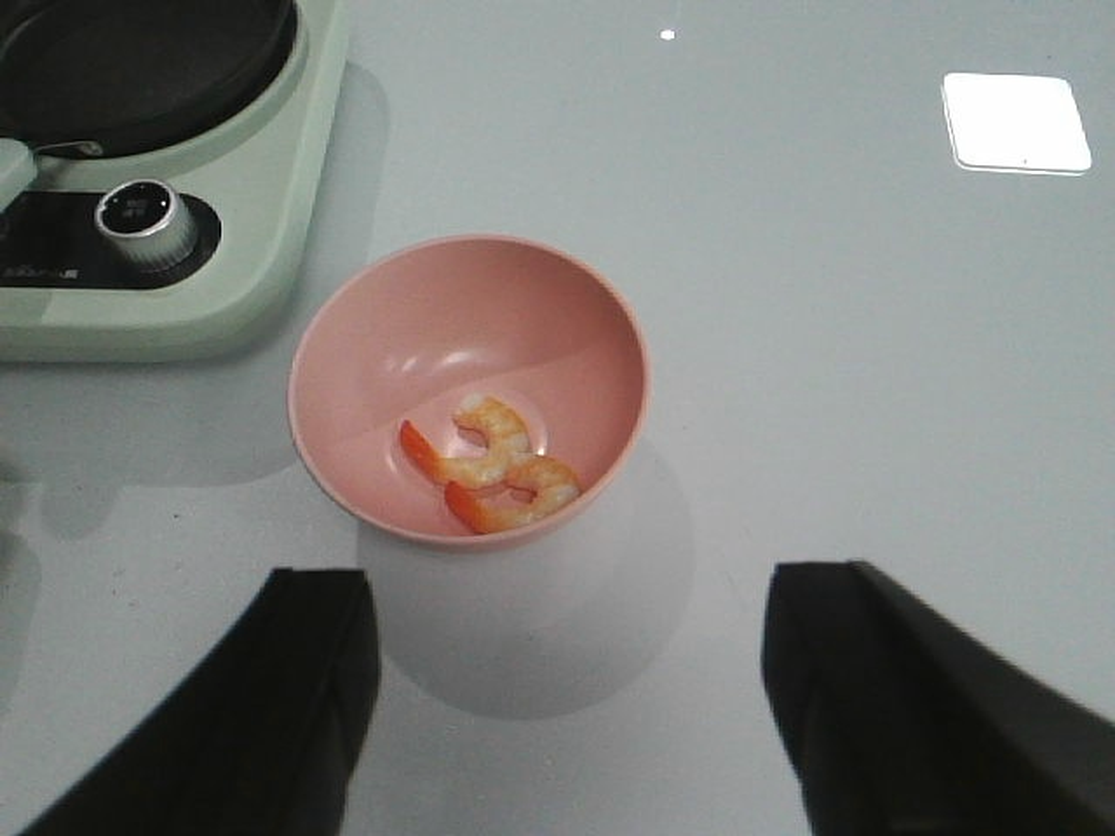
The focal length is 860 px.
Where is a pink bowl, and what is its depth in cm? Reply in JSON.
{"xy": [446, 321], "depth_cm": 36.8}
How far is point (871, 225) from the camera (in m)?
0.43
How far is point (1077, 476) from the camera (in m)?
0.36
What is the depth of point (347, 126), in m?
0.47
